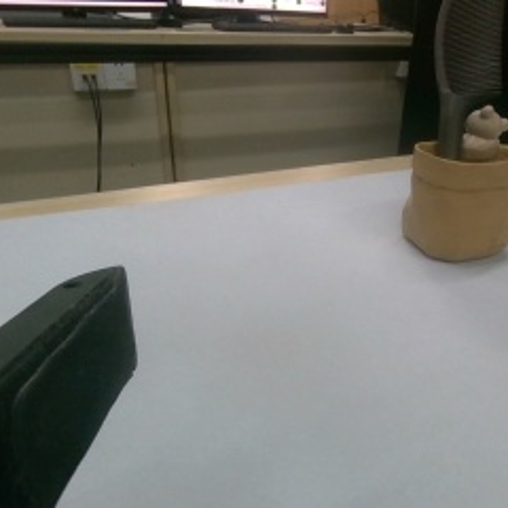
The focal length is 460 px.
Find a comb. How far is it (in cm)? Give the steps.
Position in the image: (466, 87)
Endpoints: (437, 79), (500, 79)
Size in the image = 500 - 437 = 63 px
Actual size ~ 4.6 cm
Depth = focal length * actual size / size in the image = 460 * 4.6 / 63 = 33.6 cm
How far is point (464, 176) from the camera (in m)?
0.31
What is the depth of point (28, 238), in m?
0.35
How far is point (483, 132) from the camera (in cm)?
34.5
